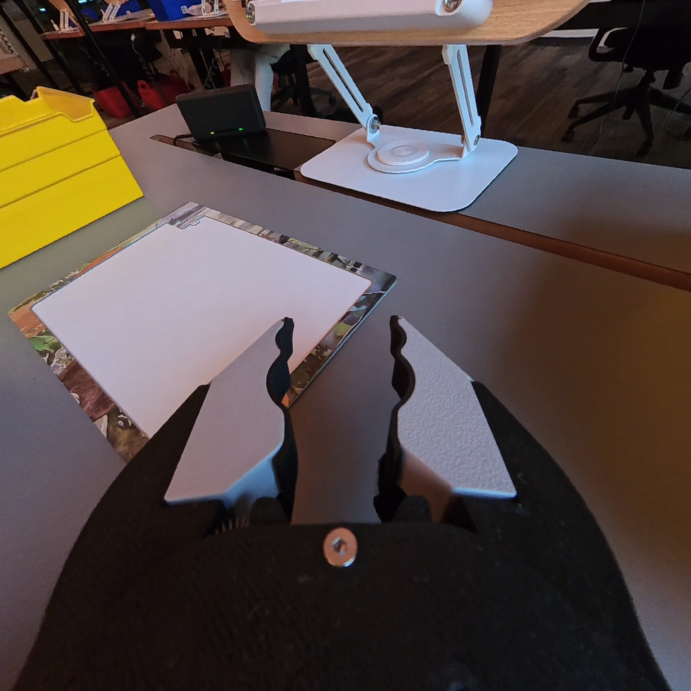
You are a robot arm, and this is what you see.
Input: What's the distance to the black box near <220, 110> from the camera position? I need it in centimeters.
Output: 46 cm
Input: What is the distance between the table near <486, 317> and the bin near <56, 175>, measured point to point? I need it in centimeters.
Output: 47 cm
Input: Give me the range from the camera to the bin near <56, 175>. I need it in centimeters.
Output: 32 cm
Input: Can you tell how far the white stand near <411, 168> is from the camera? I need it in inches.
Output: 13 in
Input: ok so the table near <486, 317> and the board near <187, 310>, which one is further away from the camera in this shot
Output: the board
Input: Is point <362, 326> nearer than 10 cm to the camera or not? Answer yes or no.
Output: no
